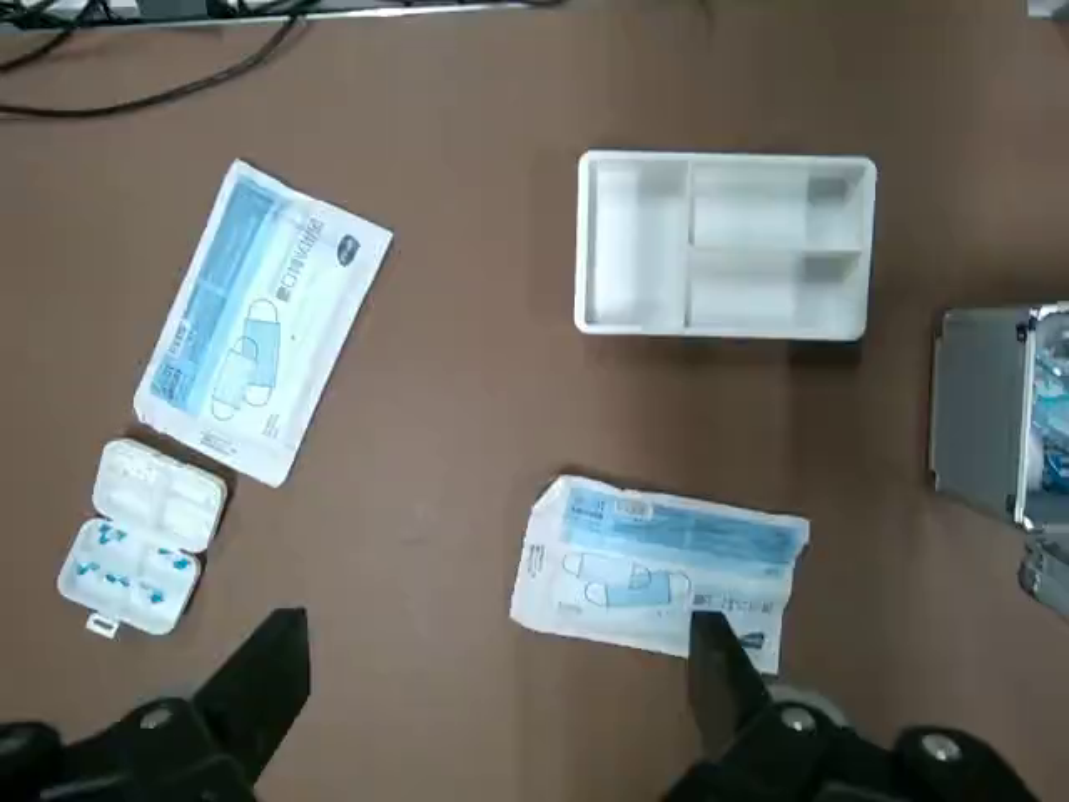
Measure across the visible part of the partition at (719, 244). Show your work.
Real span ≈ 23.6 cm
Opposite edges: (577, 240), (871, 249)
Apparent span = √((871 − 577)² + (249 − 240)²) = 294 px
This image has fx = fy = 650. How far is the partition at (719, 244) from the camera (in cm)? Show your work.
Distance = focal length × real span ÷ apparent span = 650 × 23.6 ÷ 294 = 52.2 cm
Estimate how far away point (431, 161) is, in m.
0.548
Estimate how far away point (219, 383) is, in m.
0.560
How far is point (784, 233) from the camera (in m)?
0.548
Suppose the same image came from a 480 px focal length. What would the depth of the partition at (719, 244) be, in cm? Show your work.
Distance = focal length × real span ÷ apparent span = 480 × 23.6 ÷ 294 = 38.5 cm
